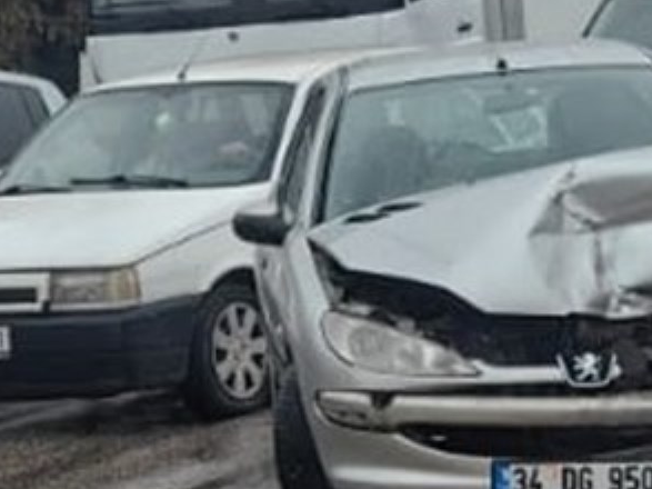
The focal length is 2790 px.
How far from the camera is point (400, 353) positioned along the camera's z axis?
8.78m

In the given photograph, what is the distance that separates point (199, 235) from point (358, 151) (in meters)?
1.95

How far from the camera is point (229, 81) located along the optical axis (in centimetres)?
1340

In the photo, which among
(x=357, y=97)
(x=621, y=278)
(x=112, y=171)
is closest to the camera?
(x=621, y=278)

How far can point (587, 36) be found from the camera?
52.9 feet

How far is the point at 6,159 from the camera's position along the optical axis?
15314mm

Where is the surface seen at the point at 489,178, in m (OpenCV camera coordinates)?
(0.59, -0.24, 10.12)

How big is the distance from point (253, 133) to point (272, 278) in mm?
3241

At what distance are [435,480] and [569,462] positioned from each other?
434 millimetres

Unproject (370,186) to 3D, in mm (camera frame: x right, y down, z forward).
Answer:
(162, -213, 10193)

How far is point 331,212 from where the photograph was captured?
10.0 metres

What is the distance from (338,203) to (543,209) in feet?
3.98

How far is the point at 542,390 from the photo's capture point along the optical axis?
8.55 metres

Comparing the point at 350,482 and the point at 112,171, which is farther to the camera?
the point at 112,171

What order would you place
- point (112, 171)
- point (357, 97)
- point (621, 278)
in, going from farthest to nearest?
point (112, 171) > point (357, 97) > point (621, 278)

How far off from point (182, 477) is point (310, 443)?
185 cm

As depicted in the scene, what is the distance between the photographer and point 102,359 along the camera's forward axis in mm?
11803

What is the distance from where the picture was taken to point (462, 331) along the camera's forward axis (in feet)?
28.6

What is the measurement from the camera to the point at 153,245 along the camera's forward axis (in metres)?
12.0

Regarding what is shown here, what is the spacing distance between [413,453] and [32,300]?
3.56 metres

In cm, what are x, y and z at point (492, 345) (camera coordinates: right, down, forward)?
(52, 31, 868)
